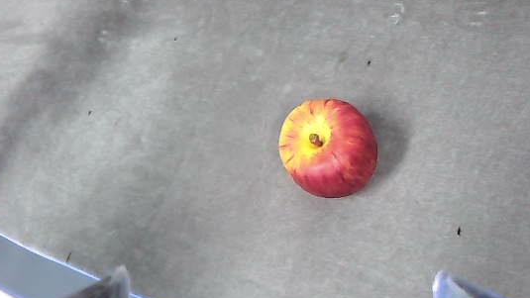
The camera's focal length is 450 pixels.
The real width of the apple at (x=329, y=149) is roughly 0.07 m.
